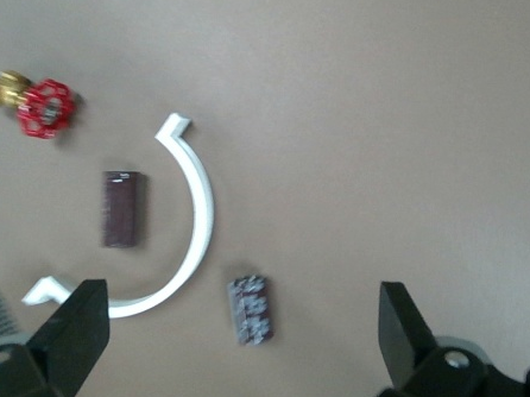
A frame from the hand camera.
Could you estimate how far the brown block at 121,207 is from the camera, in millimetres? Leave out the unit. 371
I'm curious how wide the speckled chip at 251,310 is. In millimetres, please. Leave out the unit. 31
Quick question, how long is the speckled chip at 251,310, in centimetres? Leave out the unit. 5.1
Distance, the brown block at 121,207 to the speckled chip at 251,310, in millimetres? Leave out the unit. 132
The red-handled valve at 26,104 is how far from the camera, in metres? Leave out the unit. 0.357
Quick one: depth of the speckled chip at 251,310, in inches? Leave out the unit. 13.9
